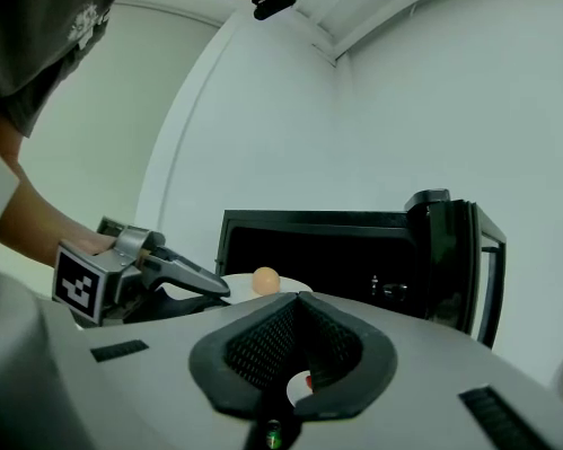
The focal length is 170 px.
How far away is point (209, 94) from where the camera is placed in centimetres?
69.4

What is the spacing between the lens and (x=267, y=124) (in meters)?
0.84

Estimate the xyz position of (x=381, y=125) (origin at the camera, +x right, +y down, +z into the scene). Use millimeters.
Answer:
(591, -593, 816)

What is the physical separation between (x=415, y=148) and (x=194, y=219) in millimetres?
1099

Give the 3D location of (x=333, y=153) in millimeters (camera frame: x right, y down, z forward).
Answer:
(346, -483, 1063)

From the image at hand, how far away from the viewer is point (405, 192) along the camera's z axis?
2.334ft

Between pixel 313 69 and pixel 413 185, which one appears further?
pixel 313 69

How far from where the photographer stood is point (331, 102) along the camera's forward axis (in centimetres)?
107.9

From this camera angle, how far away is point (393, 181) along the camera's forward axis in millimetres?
767

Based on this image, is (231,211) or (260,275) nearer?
(260,275)

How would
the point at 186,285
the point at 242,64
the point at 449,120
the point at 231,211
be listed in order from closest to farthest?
1. the point at 186,285
2. the point at 231,211
3. the point at 449,120
4. the point at 242,64

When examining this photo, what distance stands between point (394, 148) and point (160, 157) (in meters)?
1.14

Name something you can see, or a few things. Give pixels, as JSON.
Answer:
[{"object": "plate", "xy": [283, 288]}, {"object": "open black fridge", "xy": [331, 245]}]

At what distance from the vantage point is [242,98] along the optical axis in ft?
2.54

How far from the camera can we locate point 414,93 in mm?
623

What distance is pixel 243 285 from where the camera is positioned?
0.863ft

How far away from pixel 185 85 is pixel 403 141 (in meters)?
1.15

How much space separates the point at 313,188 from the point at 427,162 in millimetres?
625
